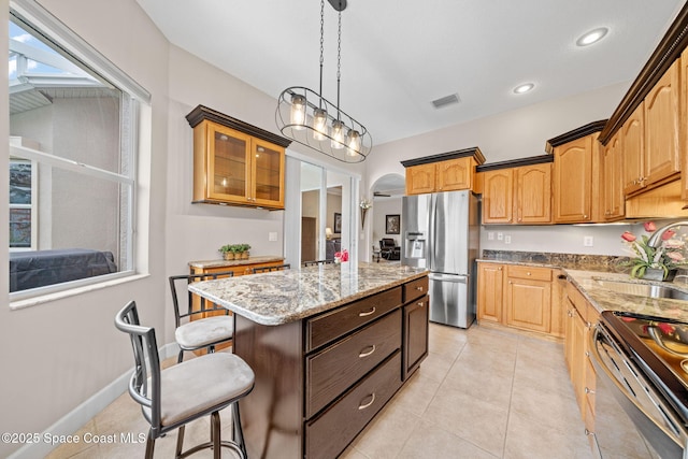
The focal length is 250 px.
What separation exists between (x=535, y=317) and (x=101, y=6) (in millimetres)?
4866

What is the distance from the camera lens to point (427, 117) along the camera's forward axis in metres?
3.84

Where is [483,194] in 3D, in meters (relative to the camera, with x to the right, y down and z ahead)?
(1.99, -0.51, 3.54)

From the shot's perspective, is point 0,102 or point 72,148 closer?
point 0,102

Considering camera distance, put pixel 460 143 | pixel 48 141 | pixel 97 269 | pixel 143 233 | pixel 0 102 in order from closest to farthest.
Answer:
1. pixel 0 102
2. pixel 48 141
3. pixel 97 269
4. pixel 143 233
5. pixel 460 143

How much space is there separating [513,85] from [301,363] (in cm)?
370

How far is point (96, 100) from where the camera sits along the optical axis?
74.3 inches

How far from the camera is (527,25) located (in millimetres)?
2098

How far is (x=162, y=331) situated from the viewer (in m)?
2.37

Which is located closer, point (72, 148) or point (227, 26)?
point (72, 148)

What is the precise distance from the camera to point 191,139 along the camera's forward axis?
258 cm

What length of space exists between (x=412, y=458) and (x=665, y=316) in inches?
56.9

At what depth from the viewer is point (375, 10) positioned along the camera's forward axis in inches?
78.3

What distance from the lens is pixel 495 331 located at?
320 centimetres

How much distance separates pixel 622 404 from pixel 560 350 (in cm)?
238

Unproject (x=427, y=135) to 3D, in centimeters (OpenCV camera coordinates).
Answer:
(147, -165, 437)

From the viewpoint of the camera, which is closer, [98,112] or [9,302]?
[9,302]

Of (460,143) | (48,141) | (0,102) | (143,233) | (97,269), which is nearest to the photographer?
(0,102)

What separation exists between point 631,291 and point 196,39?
4.18m

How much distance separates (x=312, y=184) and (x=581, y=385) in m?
3.78

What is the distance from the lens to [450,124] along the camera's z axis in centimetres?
405

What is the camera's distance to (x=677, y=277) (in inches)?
72.0

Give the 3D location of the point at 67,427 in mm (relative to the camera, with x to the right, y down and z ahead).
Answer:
(-1626, 1162, 1458)
